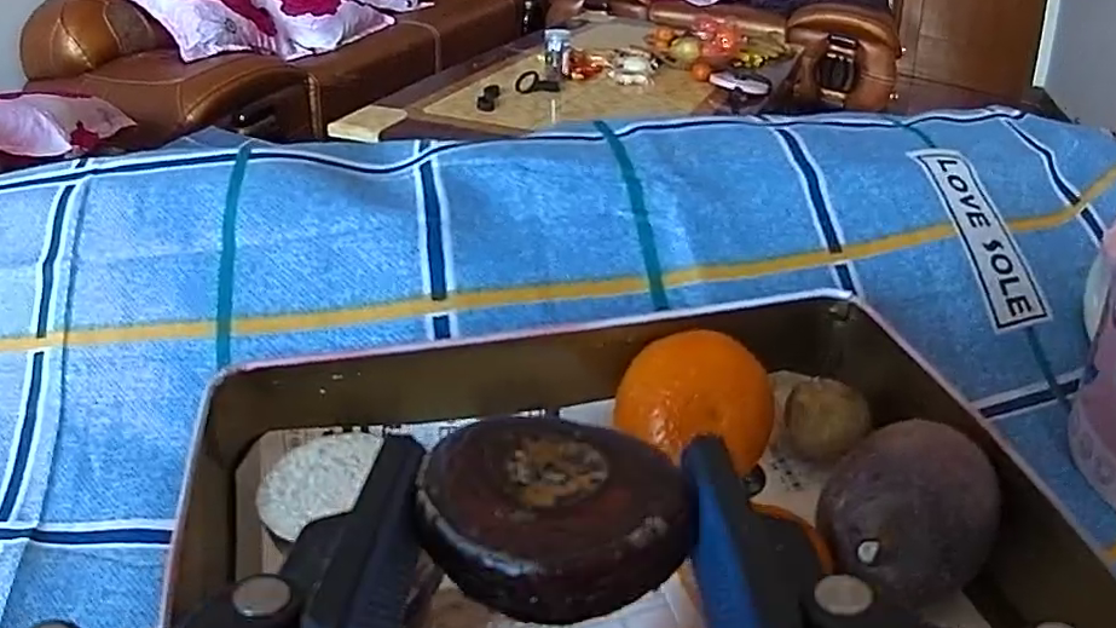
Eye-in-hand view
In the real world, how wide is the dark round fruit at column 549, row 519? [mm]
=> 40 mm
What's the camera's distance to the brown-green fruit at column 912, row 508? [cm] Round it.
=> 15 cm
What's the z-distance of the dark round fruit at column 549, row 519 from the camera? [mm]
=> 98 mm
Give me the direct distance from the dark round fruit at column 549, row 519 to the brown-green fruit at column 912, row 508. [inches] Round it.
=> 4 in
